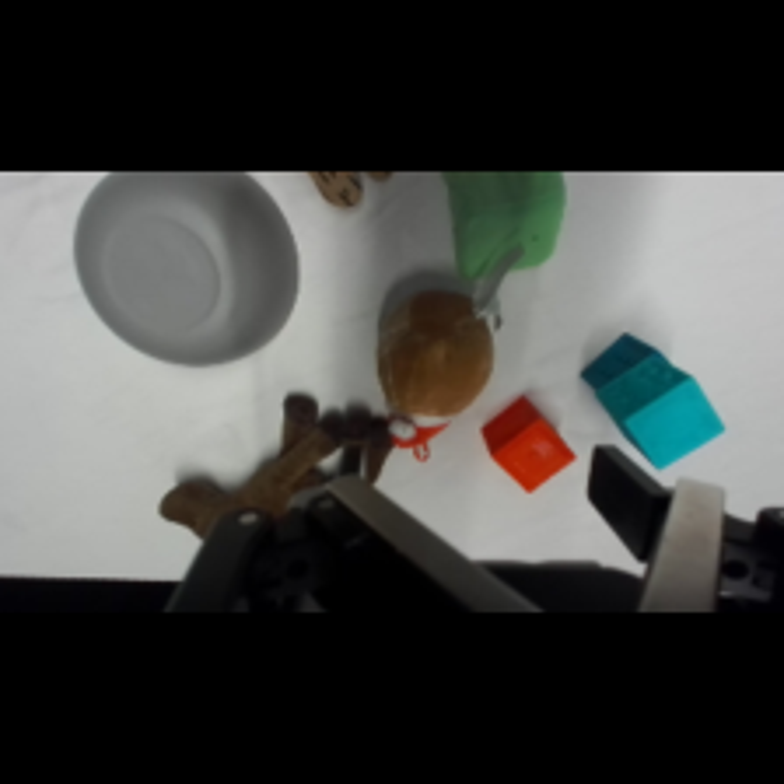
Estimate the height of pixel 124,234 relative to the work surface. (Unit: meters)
Around 0.062 m

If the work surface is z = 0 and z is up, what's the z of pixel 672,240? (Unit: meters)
Around 0.000 m

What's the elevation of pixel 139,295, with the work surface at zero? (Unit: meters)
Around 0.064 m

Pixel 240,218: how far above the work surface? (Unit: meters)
Around 0.038 m

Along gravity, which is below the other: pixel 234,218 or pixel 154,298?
Pixel 234,218

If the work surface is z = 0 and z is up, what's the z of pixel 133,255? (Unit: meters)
Around 0.064 m

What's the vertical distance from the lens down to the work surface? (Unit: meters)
Around 0.381 m

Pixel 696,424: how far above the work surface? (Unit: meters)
Around 0.088 m

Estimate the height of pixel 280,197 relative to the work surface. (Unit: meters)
Around 0.000 m

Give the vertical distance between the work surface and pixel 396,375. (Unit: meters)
Around 0.070 m

